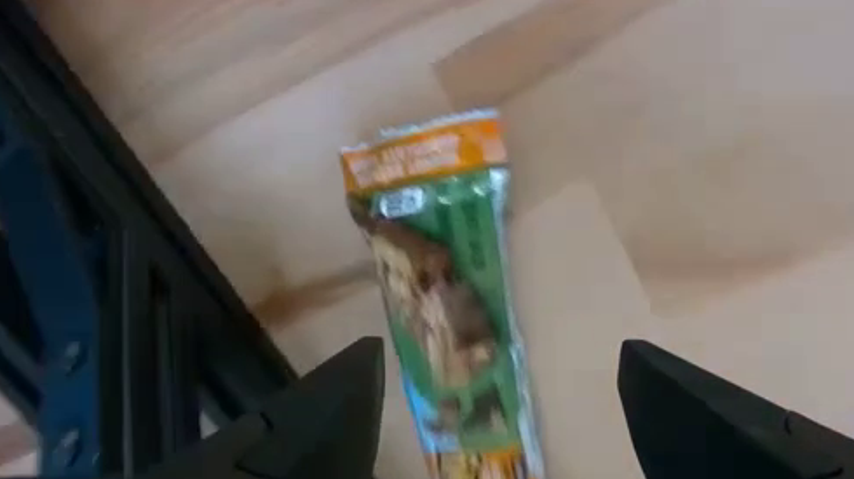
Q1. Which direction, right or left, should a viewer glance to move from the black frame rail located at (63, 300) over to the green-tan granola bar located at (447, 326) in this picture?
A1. right

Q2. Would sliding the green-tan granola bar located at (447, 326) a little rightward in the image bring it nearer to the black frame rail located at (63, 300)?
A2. no

